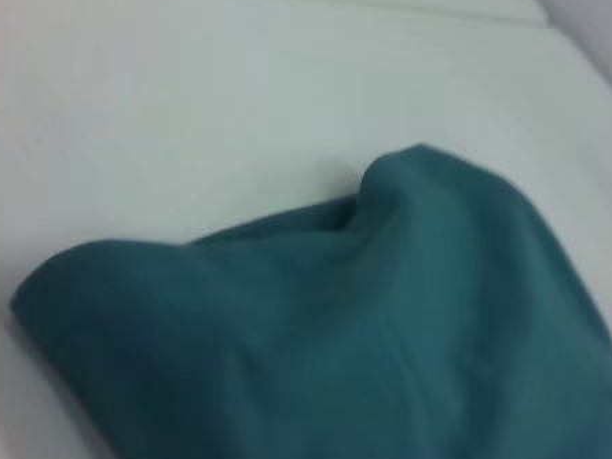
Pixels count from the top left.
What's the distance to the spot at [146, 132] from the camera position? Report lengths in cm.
It's 35.3cm away.

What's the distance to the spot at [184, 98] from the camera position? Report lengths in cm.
It's 38.6cm away.

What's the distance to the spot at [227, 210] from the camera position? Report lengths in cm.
It's 35.4cm away.

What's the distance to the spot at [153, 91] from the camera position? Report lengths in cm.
It's 37.4cm away.

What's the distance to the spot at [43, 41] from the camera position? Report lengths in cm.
It's 34.8cm away.

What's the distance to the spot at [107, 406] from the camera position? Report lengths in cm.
It's 25.0cm away.

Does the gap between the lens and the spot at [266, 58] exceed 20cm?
Yes

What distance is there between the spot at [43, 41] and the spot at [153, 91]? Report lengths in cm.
It's about 5.2cm.

